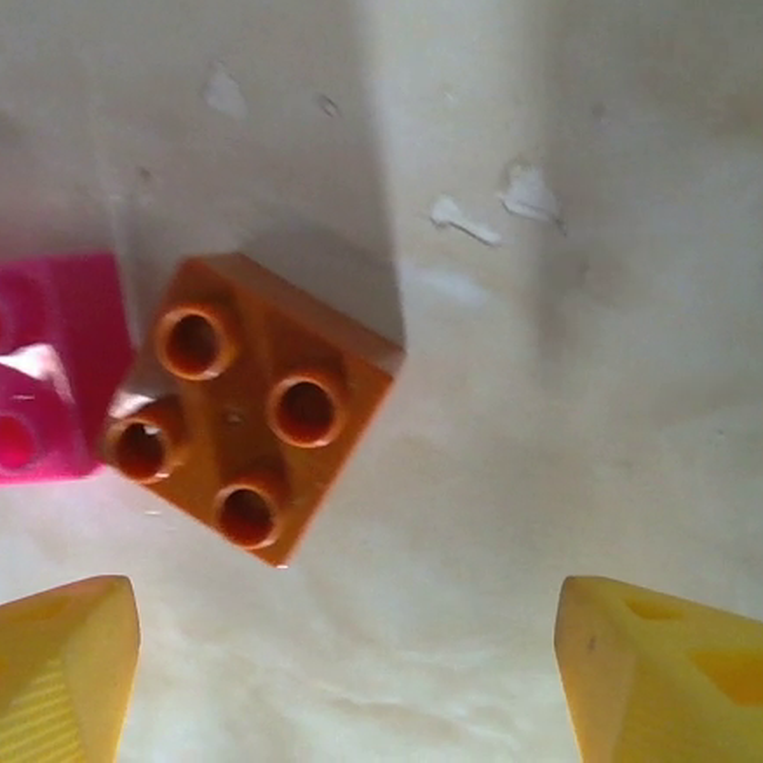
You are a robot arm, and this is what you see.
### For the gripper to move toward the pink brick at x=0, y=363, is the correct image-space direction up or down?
Up.

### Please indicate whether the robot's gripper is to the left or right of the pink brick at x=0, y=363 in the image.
Right.

